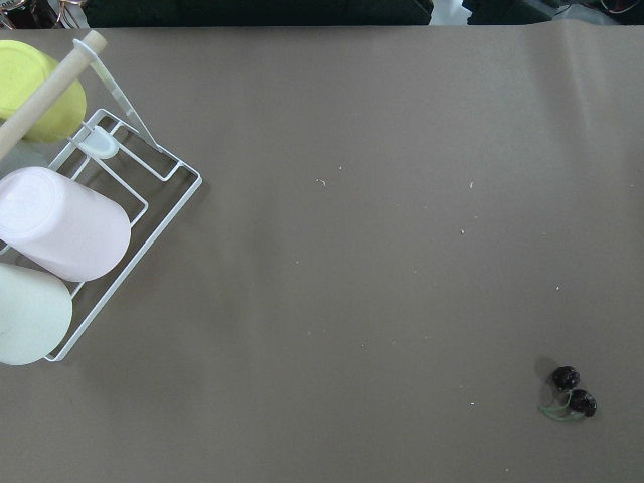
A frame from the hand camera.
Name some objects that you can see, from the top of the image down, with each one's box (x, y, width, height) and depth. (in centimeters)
white wire cup rack: [0, 39, 202, 323], 49.2 cm
yellow plastic cup: [0, 40, 87, 102], 34.1 cm
white plastic cup: [0, 167, 131, 115], 33.5 cm
white plastic cup: [0, 264, 72, 101], 33.8 cm
dark cherry: [551, 366, 29, 25], 46.3 cm
dark cherry: [569, 389, 28, 28], 46.1 cm

